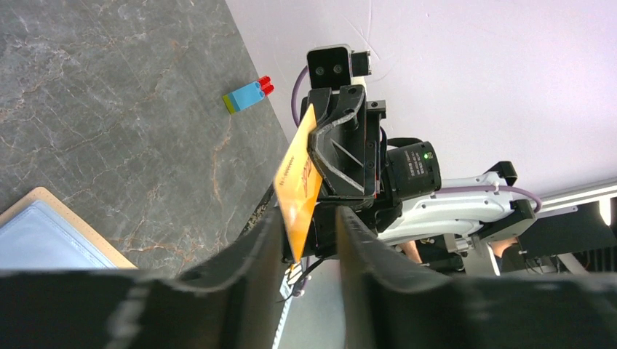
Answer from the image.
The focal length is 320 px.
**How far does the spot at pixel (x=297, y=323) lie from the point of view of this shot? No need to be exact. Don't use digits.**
fifty-two centimetres

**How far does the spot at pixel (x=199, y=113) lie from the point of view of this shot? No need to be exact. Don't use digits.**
forty-four centimetres

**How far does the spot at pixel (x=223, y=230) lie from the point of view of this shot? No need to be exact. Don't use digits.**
forty-one centimetres

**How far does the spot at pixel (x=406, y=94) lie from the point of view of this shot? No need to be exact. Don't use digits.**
sixty-eight centimetres

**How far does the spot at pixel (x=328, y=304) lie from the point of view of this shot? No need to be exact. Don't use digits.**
sixty-eight centimetres

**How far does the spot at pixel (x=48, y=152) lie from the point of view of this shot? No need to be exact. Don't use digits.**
twenty-four centimetres

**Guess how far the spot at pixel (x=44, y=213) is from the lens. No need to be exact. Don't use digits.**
twenty-two centimetres

